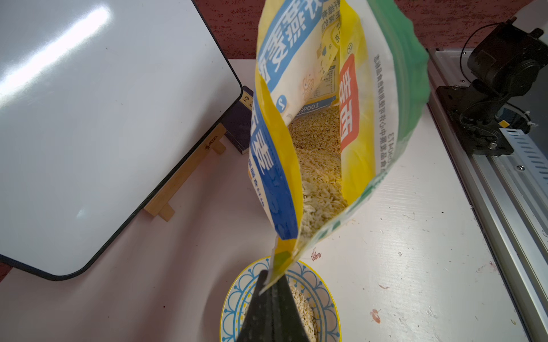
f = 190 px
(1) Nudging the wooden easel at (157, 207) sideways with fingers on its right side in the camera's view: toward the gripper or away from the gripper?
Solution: away from the gripper
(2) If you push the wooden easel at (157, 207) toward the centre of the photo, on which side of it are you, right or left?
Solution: left
